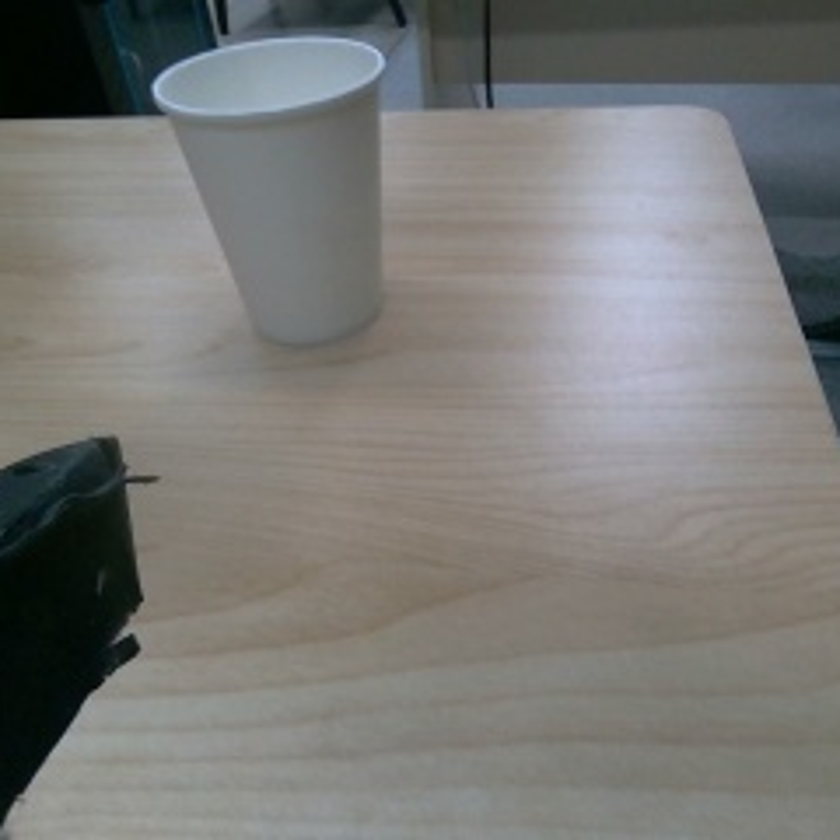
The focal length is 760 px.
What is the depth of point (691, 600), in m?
0.191
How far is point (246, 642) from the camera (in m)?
0.191
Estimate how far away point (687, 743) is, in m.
0.164
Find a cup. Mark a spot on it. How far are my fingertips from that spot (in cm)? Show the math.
Where the fingertips would meet: at (502, 464), depth ≈ 11.2 cm
Cup: at (281, 131), depth ≈ 22.5 cm
Forward = object depth - fingertip depth = 22.5 - 11.2 = 11.3 cm
Right of the fingertips ≈ -5.6 cm
Down from the fingertips ≈ -9.2 cm
Total distance = √(forward² + right² + down²) = √(11.3² + (-5.6)² + (-9.2)²) = 15.6 cm
